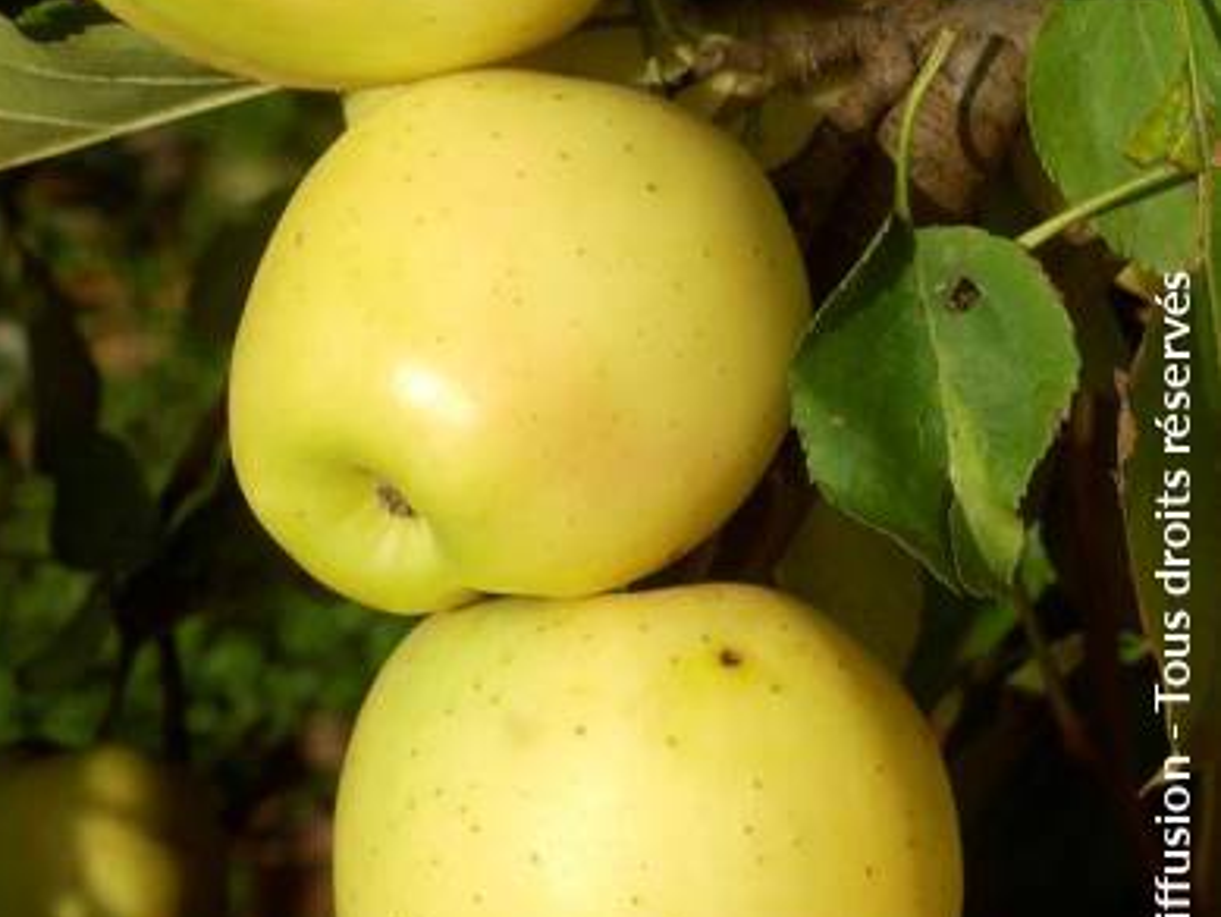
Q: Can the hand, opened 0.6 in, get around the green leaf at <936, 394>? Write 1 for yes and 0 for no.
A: 0
